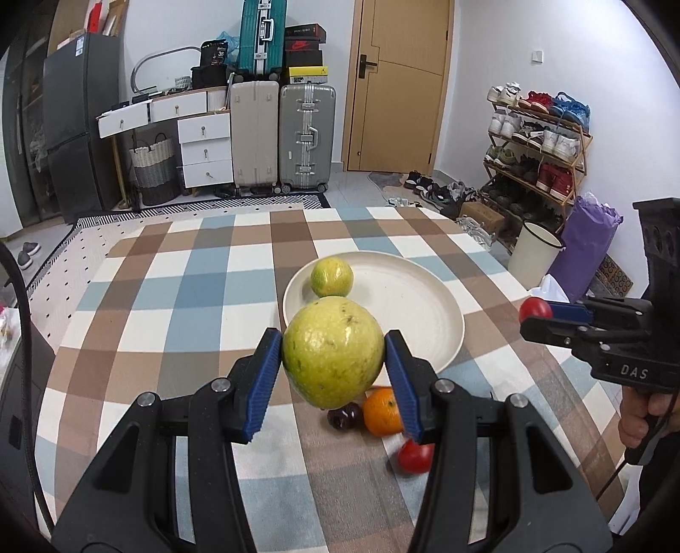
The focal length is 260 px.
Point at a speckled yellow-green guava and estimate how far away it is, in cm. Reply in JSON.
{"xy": [333, 350], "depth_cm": 9.9}
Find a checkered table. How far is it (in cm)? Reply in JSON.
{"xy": [179, 298], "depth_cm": 28.3}
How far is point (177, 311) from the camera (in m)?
0.27
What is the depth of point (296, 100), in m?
1.30
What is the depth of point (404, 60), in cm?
159.2
